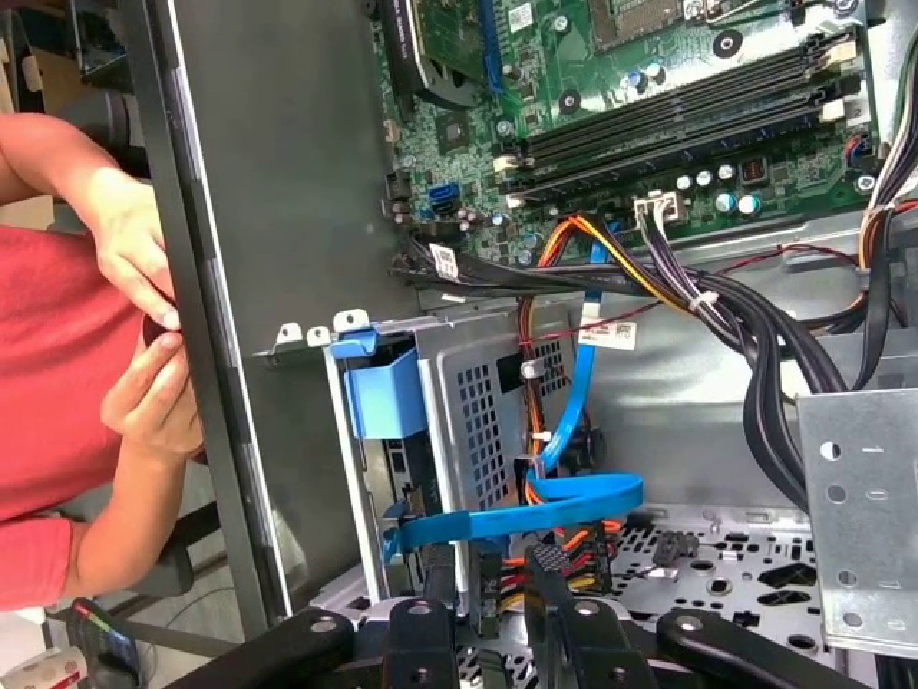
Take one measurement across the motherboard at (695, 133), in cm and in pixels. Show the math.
True size ~ 25.0 cm
Edge pixels: (385, 133), (875, 133)
Apparent size = 875 - 385 = 490 px
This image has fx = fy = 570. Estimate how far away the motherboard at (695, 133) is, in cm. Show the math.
Depth = focal length * true size / apparent size = 570 * 25.0 / 490 = 29.1 cm
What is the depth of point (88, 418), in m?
0.676
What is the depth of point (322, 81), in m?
0.312
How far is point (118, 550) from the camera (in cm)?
63.2
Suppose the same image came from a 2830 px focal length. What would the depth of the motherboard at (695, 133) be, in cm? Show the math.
Depth = focal length * true size / apparent size = 2830 * 25.0 / 490 = 144.4 cm
